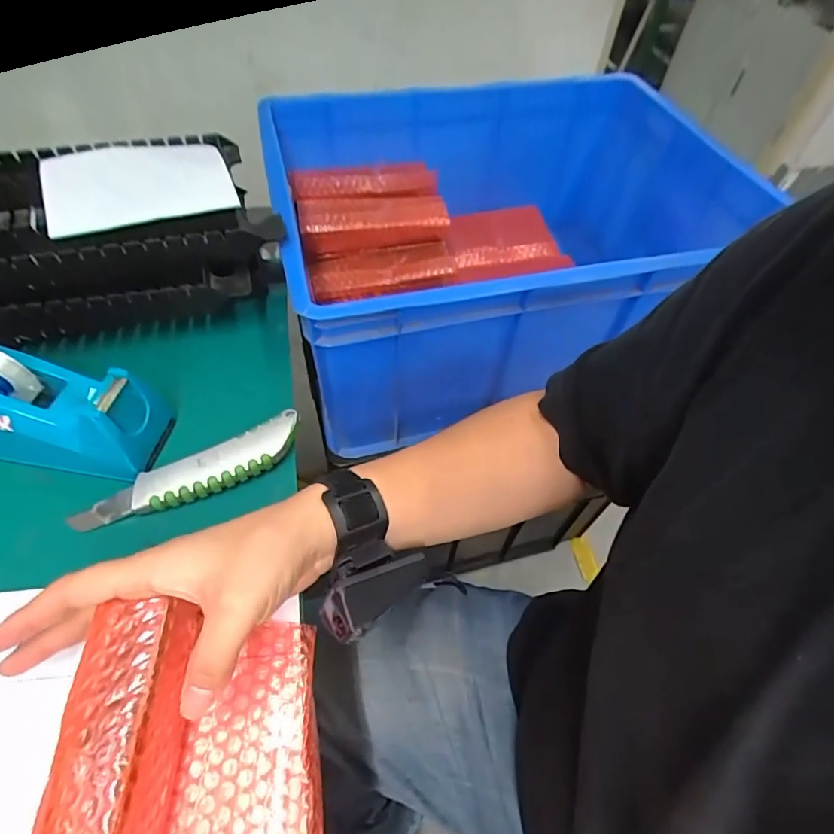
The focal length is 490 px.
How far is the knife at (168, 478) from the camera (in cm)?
35.9
